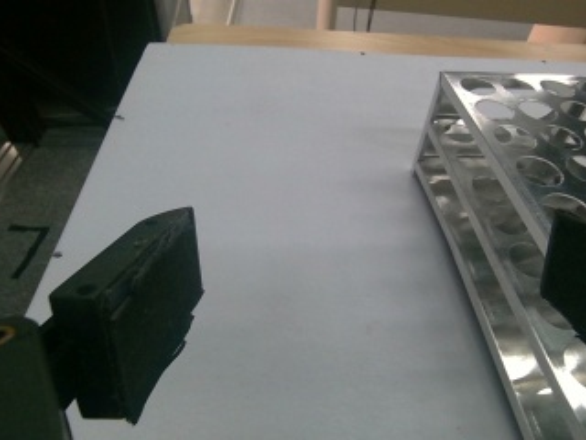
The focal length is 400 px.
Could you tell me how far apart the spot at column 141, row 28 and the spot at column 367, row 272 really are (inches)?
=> approx 52.3 inches
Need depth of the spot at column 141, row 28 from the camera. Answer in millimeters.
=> It's roughly 1270 millimeters from the lens.
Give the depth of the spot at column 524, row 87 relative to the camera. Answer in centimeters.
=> Approximately 20.4 centimeters.
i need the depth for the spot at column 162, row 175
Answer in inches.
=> That's 10.1 inches.
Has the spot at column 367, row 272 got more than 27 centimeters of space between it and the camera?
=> No.
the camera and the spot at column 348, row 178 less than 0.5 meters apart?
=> Yes.
